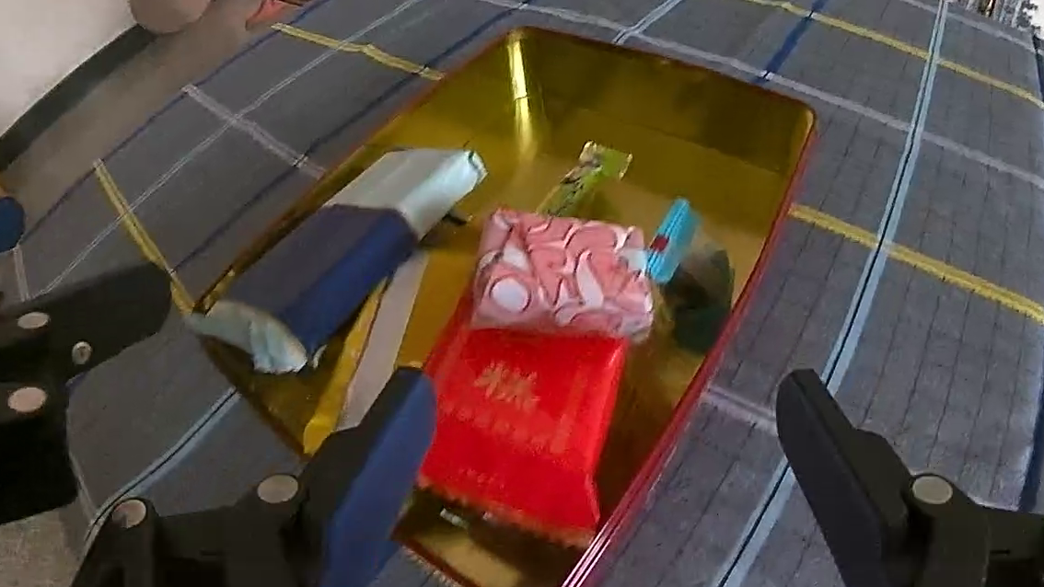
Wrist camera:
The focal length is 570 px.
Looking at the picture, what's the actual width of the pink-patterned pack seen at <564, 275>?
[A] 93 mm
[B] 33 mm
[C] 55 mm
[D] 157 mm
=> B
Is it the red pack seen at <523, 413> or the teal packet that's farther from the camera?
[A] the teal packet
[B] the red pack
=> A
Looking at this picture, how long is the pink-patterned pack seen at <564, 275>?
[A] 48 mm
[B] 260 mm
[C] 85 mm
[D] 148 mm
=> A
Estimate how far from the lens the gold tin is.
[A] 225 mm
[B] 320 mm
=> B
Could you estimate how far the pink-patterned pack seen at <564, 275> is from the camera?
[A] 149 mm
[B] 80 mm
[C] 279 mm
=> A
